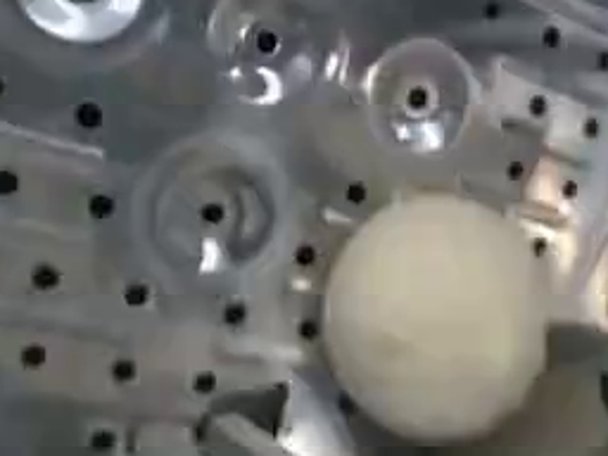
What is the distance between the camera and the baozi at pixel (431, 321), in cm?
21.6
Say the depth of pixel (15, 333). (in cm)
22.6
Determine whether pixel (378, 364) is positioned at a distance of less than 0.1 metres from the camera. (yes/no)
No.
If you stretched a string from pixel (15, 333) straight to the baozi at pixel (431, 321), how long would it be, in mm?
115
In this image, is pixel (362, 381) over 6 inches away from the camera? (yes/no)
Yes.
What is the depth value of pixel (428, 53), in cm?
23.7
